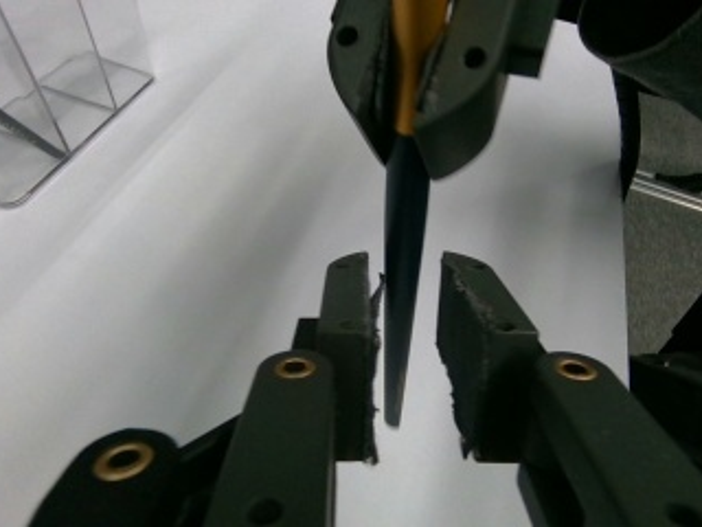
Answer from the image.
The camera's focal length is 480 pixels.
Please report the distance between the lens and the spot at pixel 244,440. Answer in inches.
2.2
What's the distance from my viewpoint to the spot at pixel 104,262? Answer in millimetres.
228
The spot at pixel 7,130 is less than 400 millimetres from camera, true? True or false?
true
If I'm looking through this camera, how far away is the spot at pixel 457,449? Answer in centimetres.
19.6
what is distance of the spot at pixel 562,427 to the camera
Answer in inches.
2.4
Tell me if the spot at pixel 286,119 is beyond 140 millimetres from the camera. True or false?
true
